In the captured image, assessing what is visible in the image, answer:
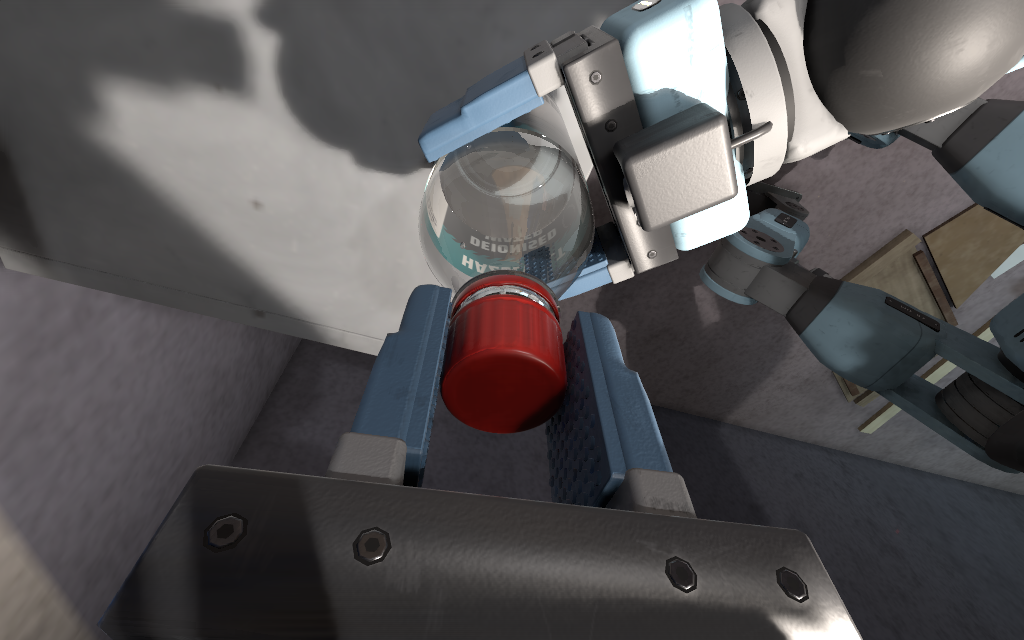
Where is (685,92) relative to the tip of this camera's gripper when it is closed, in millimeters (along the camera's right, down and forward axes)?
(65, -90, 24)

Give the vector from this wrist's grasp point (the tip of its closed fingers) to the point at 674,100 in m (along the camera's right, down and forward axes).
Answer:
(0.061, -0.088, 0.026)

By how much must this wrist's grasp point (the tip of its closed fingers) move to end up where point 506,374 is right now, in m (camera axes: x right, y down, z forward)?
(0.001, 0.005, -0.022)

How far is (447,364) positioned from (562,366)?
0.030 meters

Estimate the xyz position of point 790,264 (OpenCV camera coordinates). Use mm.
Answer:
(551, -110, 860)

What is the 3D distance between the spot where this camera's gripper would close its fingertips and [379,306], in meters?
0.303

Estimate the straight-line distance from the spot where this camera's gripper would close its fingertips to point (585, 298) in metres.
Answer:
1.406

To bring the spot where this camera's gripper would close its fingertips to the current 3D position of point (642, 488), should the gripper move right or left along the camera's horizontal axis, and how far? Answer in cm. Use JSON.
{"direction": "right", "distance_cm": 2.6}

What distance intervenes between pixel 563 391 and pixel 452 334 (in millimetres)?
33

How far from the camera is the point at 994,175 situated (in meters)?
0.586

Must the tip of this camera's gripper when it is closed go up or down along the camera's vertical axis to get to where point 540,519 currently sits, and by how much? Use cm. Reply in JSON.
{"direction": "down", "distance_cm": 2.1}

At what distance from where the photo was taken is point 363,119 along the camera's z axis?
30.6 centimetres

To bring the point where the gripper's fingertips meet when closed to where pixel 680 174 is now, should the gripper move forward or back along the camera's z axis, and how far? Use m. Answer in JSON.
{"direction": "forward", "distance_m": 0.021}

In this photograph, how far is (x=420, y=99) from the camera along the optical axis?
0.979 ft

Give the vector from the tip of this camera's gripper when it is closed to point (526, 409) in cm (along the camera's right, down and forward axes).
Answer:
(0.7, 1.6, -1.4)

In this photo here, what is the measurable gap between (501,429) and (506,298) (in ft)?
0.120

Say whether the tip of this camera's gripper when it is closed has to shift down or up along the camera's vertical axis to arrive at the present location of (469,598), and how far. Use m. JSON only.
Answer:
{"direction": "down", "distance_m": 0.026}

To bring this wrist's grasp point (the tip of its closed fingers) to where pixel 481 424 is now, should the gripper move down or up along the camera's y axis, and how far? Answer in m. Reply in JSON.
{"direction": "down", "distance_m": 0.020}

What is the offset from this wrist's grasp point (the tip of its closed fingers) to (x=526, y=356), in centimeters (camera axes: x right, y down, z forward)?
(0.6, 0.0, -2.6)

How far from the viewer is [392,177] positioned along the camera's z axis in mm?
332
